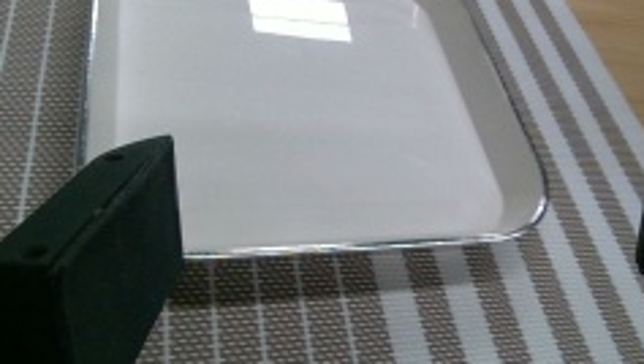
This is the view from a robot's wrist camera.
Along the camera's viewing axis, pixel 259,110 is 21.2 cm out.
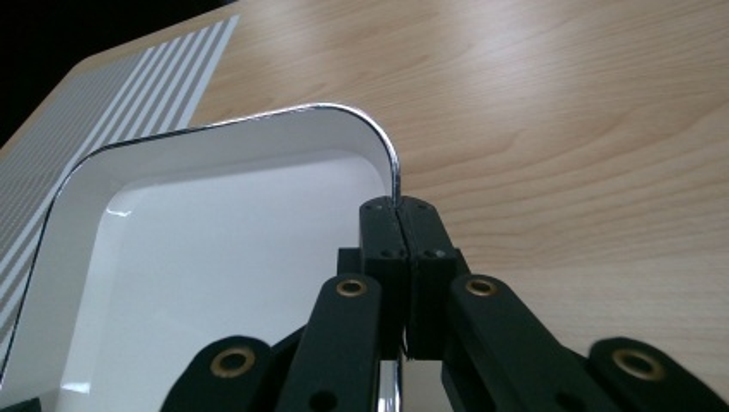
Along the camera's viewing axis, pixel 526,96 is 22.3 cm out.
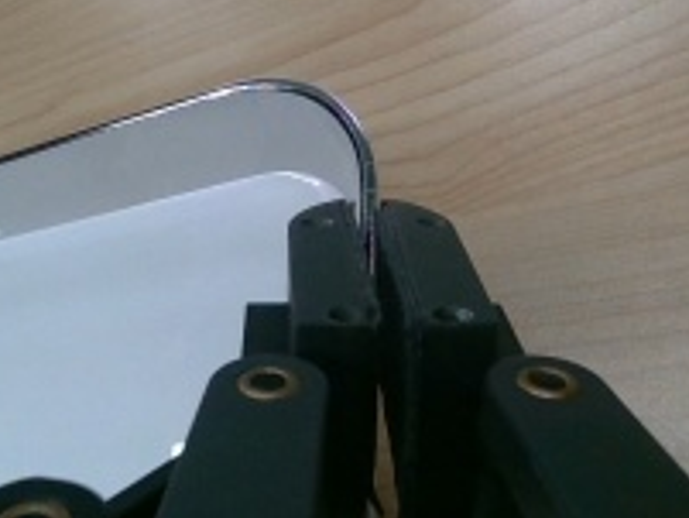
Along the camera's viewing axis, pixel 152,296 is 16.8 cm out.
